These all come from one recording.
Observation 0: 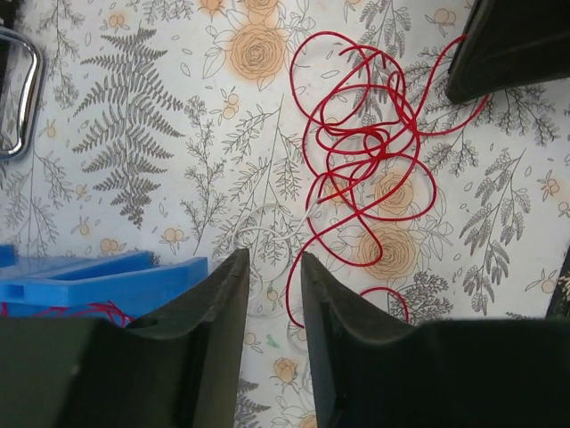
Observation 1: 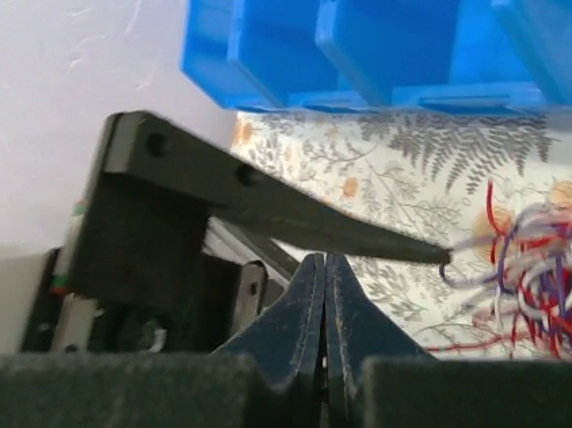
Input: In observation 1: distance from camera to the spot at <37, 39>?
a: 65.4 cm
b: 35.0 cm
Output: a
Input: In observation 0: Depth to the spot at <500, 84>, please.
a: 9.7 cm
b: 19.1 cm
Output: b
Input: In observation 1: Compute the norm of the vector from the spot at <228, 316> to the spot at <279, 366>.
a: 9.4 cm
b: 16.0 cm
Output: b
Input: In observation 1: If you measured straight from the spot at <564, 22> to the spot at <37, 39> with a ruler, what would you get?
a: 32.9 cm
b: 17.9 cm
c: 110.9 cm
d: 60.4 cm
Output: d
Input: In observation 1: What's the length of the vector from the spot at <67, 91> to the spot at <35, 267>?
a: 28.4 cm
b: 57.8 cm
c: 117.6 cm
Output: b
